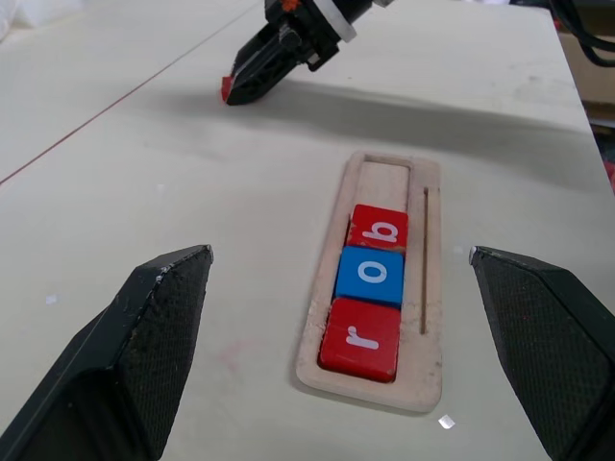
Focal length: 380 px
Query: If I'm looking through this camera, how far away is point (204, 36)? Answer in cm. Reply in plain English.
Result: From the viewpoint of this photo, point (204, 36) is 41.8 cm away.
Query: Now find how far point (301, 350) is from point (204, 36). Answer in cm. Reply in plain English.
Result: Measured in 3D, the distance from point (204, 36) to point (301, 350) is 39.1 cm.
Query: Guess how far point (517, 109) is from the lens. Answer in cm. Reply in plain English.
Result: Relative to the camera, point (517, 109) sits at a depth of 32.9 cm.
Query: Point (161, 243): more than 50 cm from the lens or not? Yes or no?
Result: No.
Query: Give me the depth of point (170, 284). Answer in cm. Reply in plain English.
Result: Point (170, 284) sits 7.6 cm from the camera.
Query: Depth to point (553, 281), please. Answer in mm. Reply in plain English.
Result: From the viewpoint of this photo, point (553, 281) is 73 mm away.
